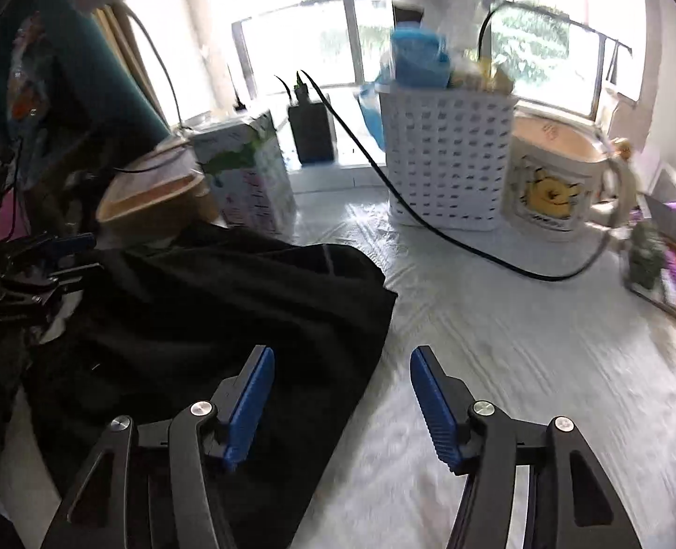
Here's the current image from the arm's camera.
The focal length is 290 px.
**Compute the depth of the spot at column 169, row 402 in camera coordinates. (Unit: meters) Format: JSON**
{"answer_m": 0.133}

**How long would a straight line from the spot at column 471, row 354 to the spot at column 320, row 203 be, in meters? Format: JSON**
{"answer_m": 0.195}

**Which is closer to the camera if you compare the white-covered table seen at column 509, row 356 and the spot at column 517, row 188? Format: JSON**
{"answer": "white-covered table seen at column 509, row 356"}

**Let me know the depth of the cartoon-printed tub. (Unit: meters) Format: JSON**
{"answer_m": 0.157}

